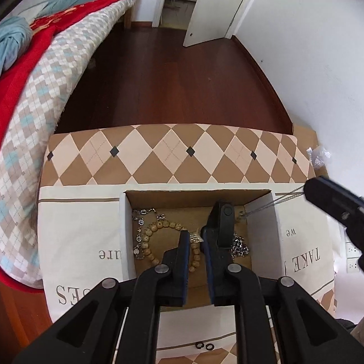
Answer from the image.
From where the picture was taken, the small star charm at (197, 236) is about 9 inches away.
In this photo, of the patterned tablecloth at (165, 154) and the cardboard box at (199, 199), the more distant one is the patterned tablecloth.
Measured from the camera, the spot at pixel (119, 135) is 10 inches away.
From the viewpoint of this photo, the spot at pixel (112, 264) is 8 inches away.
